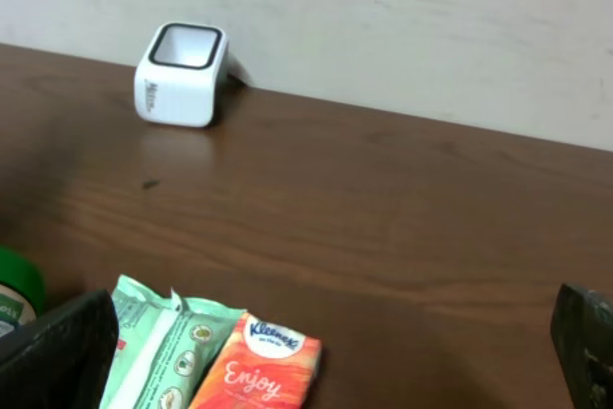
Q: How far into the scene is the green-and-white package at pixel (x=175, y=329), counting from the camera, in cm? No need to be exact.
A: 23 cm
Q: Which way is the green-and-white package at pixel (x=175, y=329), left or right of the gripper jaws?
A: left
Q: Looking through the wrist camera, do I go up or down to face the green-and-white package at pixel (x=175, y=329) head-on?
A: down
